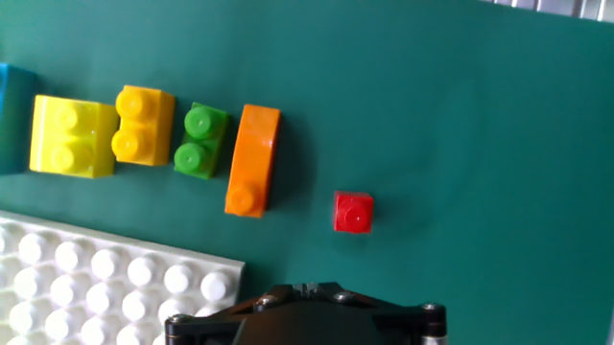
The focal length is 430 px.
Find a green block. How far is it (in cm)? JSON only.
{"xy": [205, 123], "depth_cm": 36.1}
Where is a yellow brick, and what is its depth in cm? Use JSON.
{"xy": [73, 124], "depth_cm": 34.3}
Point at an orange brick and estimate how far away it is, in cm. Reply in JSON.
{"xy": [256, 137], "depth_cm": 36.9}
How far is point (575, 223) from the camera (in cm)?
40.6
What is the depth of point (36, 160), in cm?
36.8
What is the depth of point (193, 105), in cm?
38.2
